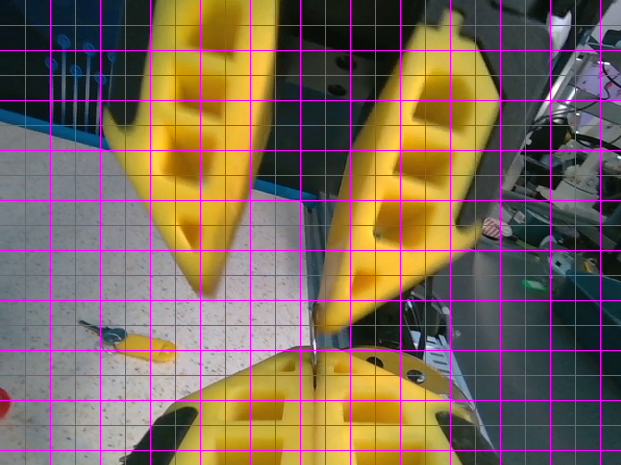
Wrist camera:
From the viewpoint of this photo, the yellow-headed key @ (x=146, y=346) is 0.308 m away.
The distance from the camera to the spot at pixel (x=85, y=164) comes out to 0.537 m.
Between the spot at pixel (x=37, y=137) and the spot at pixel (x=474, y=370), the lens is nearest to the spot at pixel (x=474, y=370).
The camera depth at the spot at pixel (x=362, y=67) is 0.111 m.
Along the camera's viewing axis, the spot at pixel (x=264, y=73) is 0.067 m out.
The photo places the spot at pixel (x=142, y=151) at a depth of 0.068 m.
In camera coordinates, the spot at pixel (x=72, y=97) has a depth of 0.619 m.
